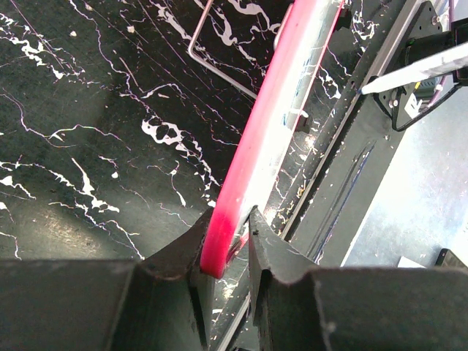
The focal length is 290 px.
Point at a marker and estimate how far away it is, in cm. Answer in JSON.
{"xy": [450, 60], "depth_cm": 14.5}
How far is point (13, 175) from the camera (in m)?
0.232
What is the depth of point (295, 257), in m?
0.085
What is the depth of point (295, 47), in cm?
9.5
